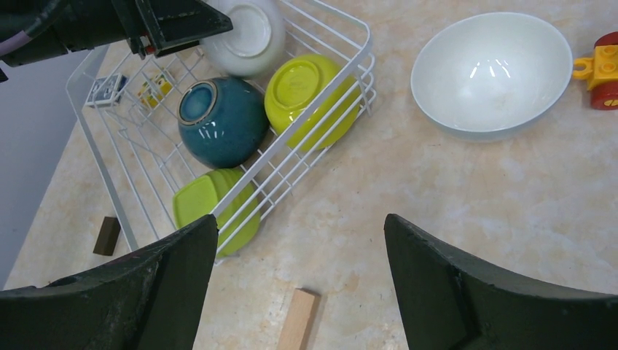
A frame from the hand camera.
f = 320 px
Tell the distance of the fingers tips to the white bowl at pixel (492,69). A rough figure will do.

roughly 26 centimetres

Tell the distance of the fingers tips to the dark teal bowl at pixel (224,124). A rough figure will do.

roughly 24 centimetres

